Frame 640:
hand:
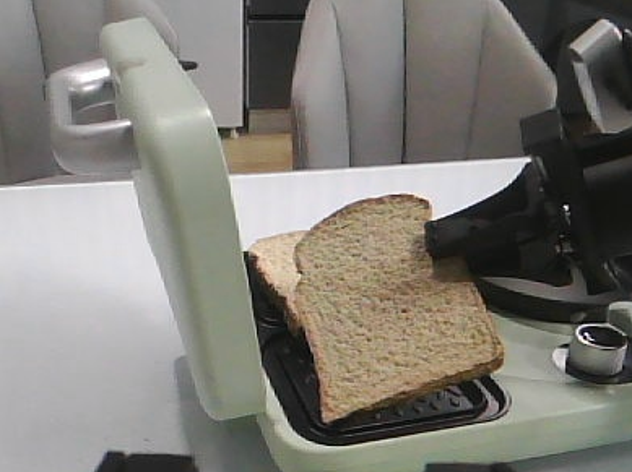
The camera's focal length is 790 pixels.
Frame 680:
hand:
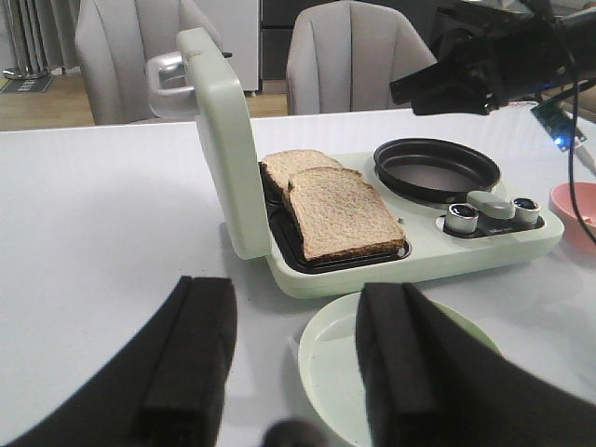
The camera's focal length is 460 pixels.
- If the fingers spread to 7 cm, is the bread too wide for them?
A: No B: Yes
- B
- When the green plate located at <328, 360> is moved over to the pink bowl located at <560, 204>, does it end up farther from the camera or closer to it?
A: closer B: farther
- B
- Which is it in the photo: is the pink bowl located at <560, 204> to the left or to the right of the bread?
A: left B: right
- B
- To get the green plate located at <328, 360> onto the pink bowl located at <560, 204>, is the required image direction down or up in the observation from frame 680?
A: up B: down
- A
